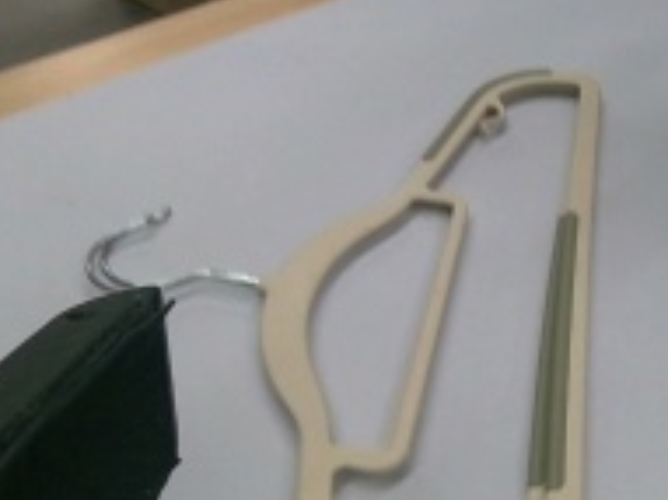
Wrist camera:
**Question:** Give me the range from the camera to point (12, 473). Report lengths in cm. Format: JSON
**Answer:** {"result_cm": 6.5}

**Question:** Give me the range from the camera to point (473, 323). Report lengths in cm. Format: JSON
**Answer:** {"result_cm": 29.7}

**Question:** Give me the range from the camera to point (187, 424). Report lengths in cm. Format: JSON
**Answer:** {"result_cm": 26.7}

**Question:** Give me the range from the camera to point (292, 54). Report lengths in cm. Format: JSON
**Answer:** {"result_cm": 48.1}

